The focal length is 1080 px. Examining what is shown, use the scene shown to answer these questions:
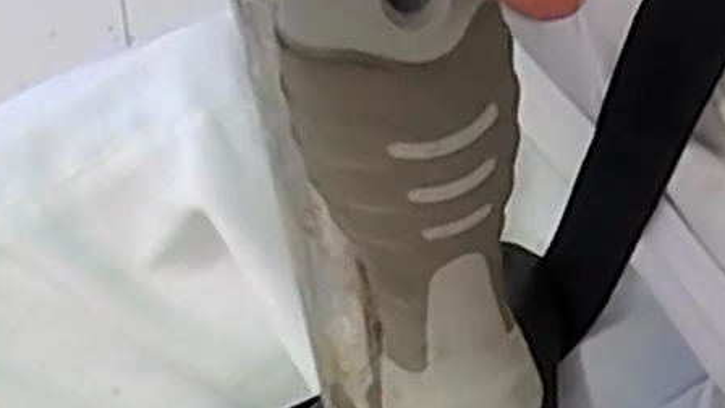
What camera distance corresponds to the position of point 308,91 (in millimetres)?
153

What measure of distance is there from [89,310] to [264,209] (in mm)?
72

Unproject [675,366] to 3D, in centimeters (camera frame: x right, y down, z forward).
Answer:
(9.7, 5.0, 34.1)

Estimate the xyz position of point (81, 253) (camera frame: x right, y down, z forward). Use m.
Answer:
(-0.099, 0.017, 0.380)

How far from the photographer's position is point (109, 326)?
0.379 meters

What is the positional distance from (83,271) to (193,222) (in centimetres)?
4.8

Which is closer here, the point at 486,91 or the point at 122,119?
the point at 486,91

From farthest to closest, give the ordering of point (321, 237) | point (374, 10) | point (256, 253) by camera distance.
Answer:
point (256, 253)
point (321, 237)
point (374, 10)

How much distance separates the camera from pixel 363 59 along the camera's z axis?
5.76 inches

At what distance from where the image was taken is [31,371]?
1.252ft

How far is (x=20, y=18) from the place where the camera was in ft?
3.697

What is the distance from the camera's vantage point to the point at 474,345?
186 millimetres

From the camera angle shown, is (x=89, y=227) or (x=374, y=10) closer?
(x=374, y=10)

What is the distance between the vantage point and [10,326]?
0.381m

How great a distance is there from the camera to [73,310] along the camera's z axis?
0.379m

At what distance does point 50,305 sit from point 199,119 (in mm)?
84

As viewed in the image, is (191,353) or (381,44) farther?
(191,353)

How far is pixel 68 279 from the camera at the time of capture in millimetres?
379

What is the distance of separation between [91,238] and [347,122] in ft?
0.815

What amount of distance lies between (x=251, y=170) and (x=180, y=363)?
0.071 m

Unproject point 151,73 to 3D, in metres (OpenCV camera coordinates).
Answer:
(-0.078, -0.048, 0.397)

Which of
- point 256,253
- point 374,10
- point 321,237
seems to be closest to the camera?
point 374,10
